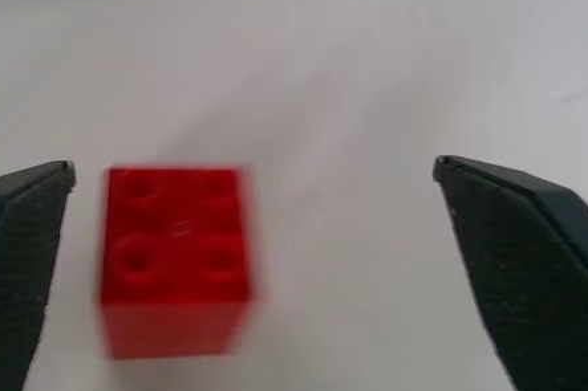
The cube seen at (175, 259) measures 32 millimetres across.
